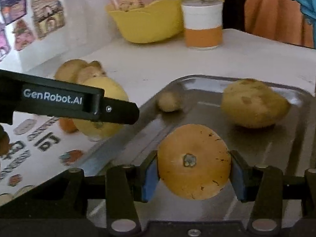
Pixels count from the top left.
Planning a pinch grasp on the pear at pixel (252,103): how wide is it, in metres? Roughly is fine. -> 0.07
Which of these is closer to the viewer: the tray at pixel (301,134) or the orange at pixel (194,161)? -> orange
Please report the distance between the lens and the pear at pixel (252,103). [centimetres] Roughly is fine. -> 23
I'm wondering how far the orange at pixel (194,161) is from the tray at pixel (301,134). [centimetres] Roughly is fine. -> 17
